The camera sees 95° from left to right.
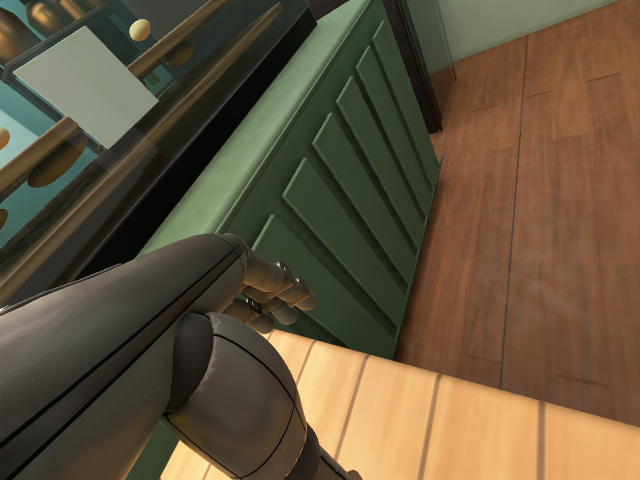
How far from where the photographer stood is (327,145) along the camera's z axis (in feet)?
2.519

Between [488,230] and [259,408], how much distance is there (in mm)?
1430

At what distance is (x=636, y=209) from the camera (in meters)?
1.038

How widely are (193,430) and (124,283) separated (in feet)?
0.140

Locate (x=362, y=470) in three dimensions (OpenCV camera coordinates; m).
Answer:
(0.039, 0.213, 0.270)

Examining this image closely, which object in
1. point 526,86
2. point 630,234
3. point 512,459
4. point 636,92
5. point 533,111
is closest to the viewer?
point 512,459

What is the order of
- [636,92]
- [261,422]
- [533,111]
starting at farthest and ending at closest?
[533,111] > [636,92] > [261,422]

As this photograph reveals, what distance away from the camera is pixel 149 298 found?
7.5cm

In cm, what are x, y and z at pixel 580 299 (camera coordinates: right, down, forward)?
(86.1, 19.7, 96.8)

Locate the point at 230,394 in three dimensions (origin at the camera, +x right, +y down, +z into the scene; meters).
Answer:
(-0.024, 0.042, 0.079)

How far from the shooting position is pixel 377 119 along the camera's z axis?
103.2cm

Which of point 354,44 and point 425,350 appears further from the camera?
point 425,350

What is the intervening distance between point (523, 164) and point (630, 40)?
922 mm

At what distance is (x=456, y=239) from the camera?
4.424 feet

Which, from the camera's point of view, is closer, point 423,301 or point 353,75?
point 353,75

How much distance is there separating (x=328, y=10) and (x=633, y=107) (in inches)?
58.51

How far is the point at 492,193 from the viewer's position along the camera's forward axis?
4.576 ft

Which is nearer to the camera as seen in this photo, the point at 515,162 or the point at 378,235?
the point at 378,235

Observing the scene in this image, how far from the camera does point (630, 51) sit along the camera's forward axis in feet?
4.812

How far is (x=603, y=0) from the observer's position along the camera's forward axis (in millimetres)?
1759

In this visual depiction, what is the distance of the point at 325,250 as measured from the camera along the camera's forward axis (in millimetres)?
795

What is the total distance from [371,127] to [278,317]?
858mm

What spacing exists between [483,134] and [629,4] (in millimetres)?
1119
